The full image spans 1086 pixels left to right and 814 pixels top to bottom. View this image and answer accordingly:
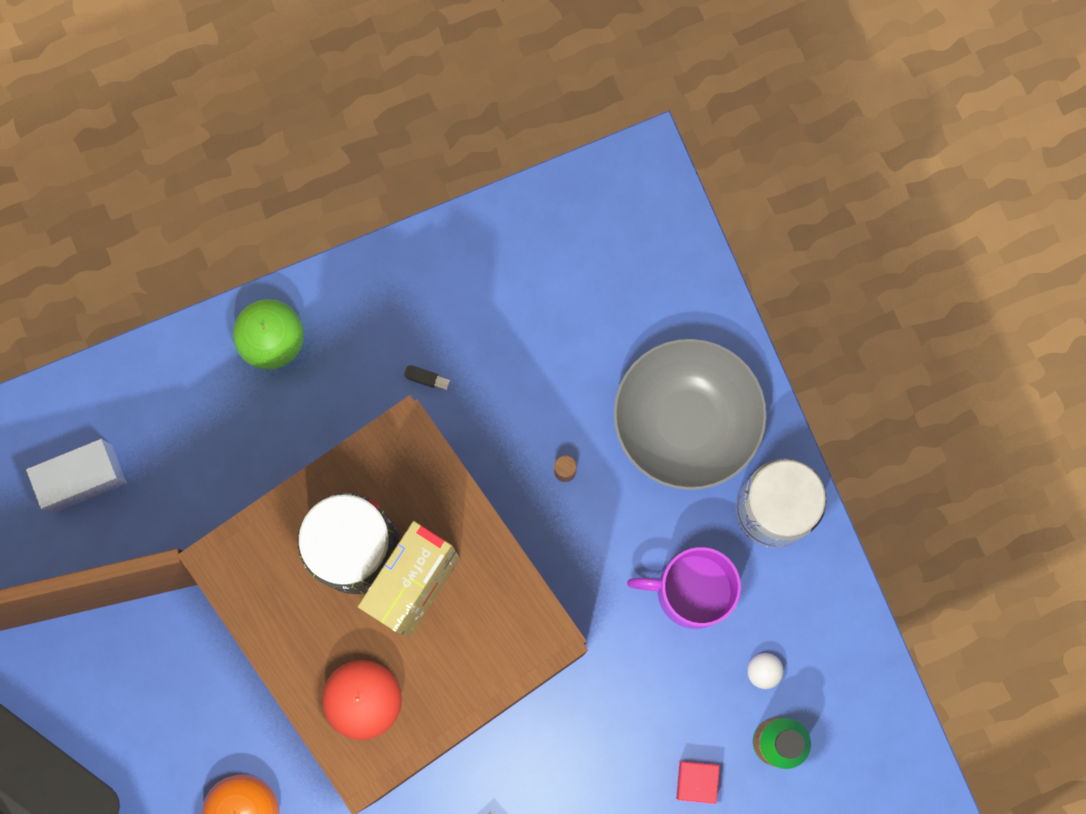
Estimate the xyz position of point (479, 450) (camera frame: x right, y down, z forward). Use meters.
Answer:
(-0.073, 0.050, 2.289)

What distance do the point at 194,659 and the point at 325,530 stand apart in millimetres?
468

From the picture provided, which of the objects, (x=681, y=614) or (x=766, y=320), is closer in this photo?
(x=681, y=614)

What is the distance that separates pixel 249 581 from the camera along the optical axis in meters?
1.987

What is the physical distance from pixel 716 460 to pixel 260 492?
1.700ft

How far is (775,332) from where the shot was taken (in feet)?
10.569

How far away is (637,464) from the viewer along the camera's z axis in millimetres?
2234

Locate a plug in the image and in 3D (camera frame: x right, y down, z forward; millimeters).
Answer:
(425,377), at (-133, -33, 2289)

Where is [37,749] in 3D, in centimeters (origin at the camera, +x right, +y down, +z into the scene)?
(-56.1, 38.0, 223.3)

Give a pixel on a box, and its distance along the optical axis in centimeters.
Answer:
(410, 580), 180.9 centimeters

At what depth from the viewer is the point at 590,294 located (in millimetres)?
2314

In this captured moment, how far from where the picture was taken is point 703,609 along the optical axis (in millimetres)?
2258

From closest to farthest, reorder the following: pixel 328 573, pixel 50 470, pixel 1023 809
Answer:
pixel 328 573 < pixel 50 470 < pixel 1023 809

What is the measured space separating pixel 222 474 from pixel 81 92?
1.221 metres

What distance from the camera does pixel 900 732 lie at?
2242 mm

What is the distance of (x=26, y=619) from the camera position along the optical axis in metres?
2.195

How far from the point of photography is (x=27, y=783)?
2.227 m

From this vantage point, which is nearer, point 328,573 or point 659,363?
point 328,573

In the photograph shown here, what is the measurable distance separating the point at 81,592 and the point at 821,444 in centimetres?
146.3
